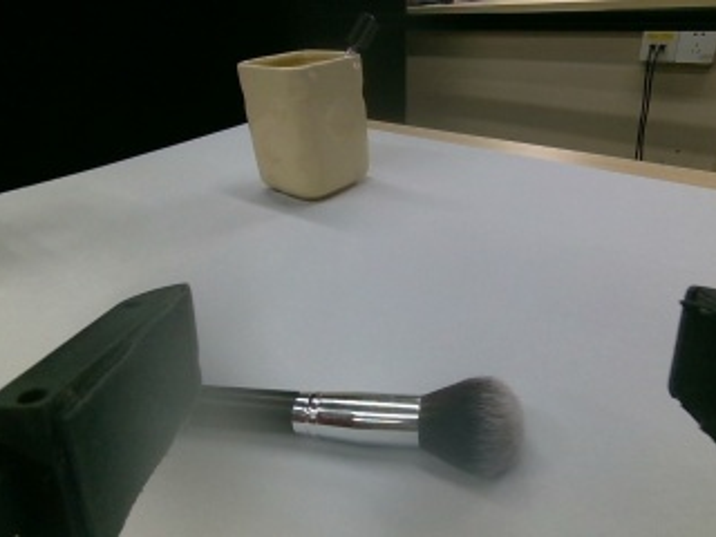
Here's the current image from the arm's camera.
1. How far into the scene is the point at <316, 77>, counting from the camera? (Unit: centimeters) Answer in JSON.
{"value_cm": 37.0}
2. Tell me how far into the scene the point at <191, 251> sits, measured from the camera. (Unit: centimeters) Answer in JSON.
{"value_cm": 36.0}
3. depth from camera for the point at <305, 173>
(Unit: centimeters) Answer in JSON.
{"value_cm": 40.2}
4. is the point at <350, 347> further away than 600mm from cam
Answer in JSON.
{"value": false}
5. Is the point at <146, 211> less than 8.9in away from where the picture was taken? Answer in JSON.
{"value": false}
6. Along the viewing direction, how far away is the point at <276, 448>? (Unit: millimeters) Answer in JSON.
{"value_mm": 199}
